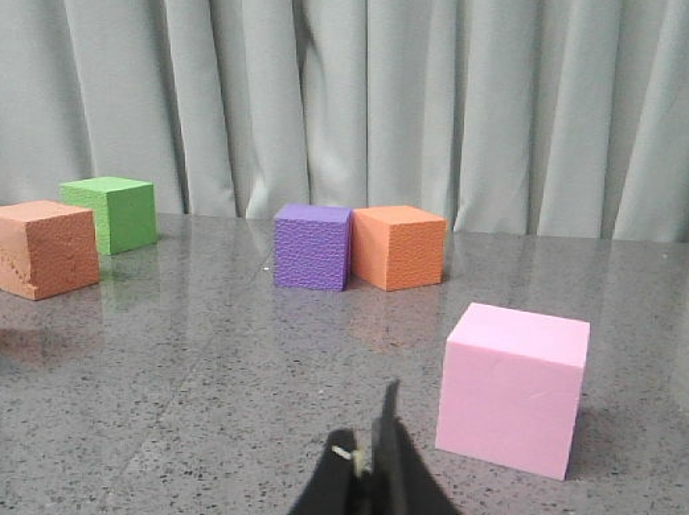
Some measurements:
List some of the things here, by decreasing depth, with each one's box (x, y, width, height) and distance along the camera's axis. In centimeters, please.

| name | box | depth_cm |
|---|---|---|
| green cube | [60, 177, 97, 78] | 61.5 |
| orange cube | [352, 206, 95, 85] | 54.2 |
| purple cube | [275, 203, 77, 88] | 53.6 |
| pink cube | [435, 304, 155, 175] | 29.9 |

